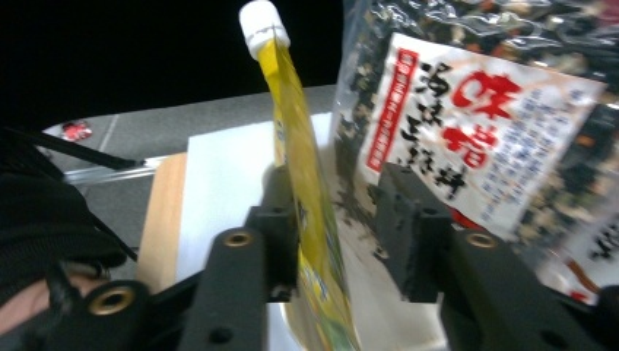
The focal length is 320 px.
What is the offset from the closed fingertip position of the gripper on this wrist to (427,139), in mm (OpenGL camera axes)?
(59, 27, -71)

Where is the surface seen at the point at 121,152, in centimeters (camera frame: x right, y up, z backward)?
(-81.2, 9.6, -137.0)

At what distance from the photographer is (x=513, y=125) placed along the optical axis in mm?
156

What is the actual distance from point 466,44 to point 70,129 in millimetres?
1809

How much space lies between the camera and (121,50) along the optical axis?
107.9 cm

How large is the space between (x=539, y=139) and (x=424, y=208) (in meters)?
0.116

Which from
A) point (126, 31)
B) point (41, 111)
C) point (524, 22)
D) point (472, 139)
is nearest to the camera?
point (524, 22)

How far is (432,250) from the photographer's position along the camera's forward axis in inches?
3.00

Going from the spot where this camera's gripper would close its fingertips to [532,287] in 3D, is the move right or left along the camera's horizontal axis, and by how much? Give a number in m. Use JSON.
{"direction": "right", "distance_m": 0.030}

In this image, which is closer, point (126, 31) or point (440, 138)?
point (440, 138)

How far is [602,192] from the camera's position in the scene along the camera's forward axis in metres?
0.149

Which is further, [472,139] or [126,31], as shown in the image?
[126,31]

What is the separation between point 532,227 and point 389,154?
8.7 centimetres

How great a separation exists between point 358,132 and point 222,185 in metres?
0.194

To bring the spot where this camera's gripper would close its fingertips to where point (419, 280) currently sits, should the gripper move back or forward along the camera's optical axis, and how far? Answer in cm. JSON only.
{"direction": "back", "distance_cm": 3.3}

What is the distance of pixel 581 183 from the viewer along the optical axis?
0.494 ft

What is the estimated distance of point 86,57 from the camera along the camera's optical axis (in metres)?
1.075

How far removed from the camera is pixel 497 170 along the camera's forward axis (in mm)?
167

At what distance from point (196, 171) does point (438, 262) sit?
336 millimetres

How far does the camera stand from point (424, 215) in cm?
7.4

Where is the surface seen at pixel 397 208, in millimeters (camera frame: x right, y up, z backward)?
(24, -9, -87)

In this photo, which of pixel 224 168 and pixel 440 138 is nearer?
pixel 440 138

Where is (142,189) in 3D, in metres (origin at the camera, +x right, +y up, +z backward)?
(-0.652, -0.056, -1.237)

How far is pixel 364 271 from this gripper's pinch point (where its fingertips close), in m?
0.171

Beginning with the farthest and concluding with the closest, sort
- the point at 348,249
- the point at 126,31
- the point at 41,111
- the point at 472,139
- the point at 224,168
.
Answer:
1. the point at 41,111
2. the point at 126,31
3. the point at 224,168
4. the point at 348,249
5. the point at 472,139

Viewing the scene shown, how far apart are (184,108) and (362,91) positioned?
4.874 feet

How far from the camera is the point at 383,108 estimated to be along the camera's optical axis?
0.651 feet
